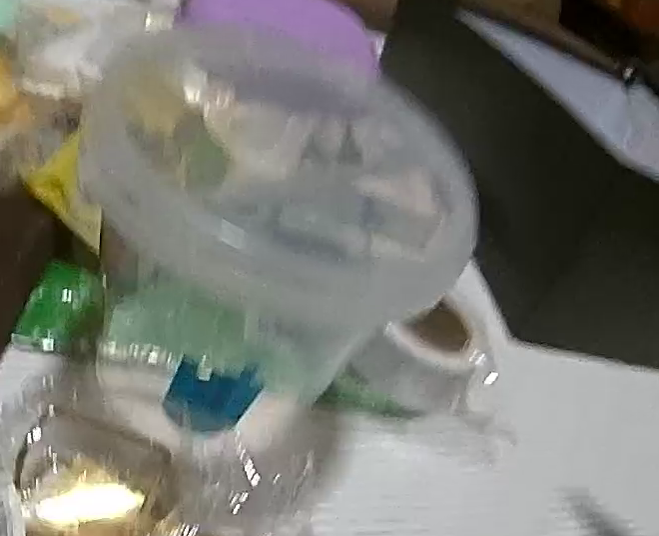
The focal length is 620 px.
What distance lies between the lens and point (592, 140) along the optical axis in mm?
285

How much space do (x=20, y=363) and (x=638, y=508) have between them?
0.974 feet

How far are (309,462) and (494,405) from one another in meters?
0.109

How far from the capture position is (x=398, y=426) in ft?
0.823

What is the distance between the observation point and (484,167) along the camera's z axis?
377 mm

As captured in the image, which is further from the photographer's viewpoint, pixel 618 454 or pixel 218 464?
pixel 618 454

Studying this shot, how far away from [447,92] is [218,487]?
327 mm

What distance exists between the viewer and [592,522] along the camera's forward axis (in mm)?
252

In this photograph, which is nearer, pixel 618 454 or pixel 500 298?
pixel 618 454

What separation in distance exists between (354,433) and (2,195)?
0.172 m

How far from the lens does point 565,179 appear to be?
0.303 m

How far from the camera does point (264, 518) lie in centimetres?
19.5

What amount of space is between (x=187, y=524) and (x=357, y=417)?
0.290 feet

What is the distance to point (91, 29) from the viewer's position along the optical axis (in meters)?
0.335

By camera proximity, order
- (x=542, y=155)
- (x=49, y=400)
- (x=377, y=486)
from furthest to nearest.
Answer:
(x=542, y=155)
(x=377, y=486)
(x=49, y=400)

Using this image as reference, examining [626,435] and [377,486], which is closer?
[377,486]

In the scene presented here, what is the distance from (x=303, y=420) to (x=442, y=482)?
6.3 cm

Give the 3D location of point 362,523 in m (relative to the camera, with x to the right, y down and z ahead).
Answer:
(0.015, 0.089, 0.208)

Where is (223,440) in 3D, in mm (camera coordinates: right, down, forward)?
(-37, 62, 213)

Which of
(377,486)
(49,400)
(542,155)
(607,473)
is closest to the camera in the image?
(49,400)

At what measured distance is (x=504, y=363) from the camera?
1.025 feet

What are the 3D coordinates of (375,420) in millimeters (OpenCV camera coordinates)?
(20, 61, 249)

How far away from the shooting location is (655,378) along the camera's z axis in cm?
36.7
